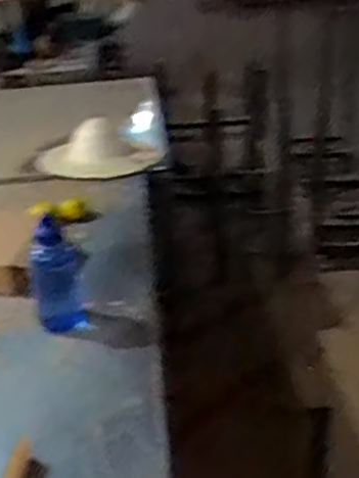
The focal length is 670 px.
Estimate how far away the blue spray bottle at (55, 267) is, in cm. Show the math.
Opposite edges: (48, 203), (63, 332)
Physical span ~ 28.2 cm
Span in the image = sqrt((63 - 48)**2 + (332 - 203)**2) = 130 px
Depth = focal length * physical span / span in the image = 670 * 28.2 / 130 = 145.3 cm
